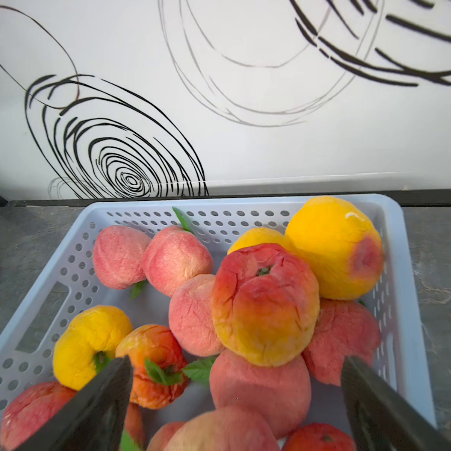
### Pulling the wrinkled pink peach at x=122, y=243 to centre it in the picture: is the trailing edge its left or right side? Return JSON.
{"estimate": "left"}

### If the camera image were accidentally flipped horizontally once, which side of the gripper would the wrinkled pink peach at x=122, y=243 be on, right or left? Return JSON.
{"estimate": "right"}

